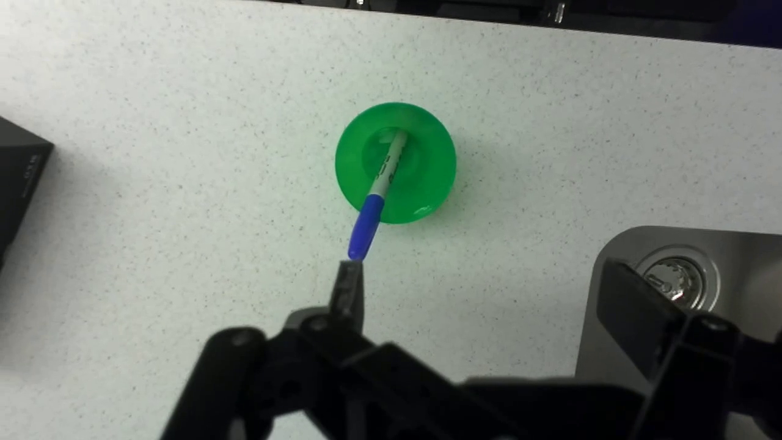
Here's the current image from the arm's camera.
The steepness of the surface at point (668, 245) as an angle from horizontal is 11°.
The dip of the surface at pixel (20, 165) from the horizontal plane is 89°.
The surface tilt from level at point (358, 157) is 60°.
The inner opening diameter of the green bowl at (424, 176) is 2.7 inches.
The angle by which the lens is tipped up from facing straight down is 12°.
